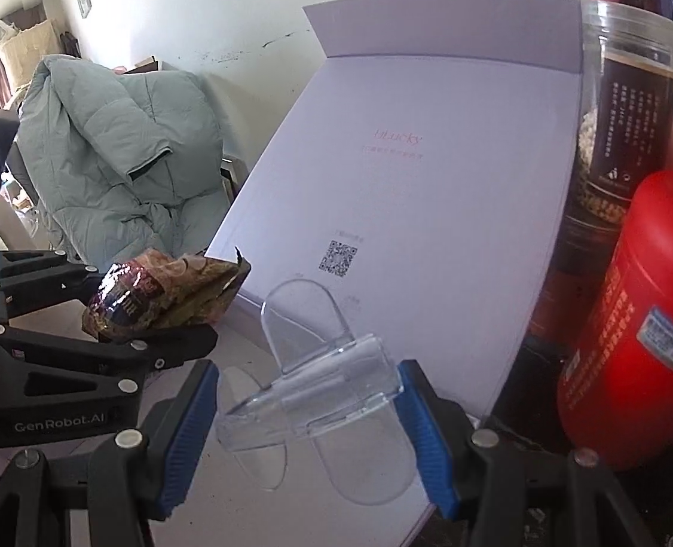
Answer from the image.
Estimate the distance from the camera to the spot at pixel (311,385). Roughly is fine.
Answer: 109mm
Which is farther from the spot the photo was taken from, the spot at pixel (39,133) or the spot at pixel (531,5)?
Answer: the spot at pixel (39,133)
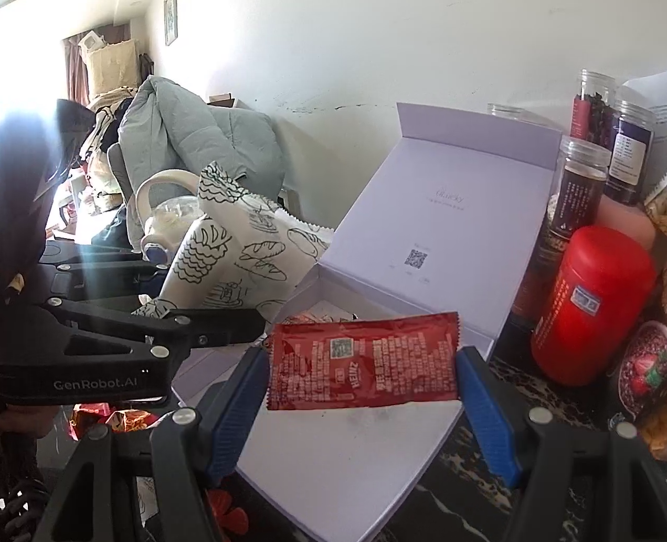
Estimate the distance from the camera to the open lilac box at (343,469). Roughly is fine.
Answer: 234mm
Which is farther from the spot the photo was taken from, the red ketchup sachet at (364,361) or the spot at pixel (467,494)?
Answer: the spot at pixel (467,494)
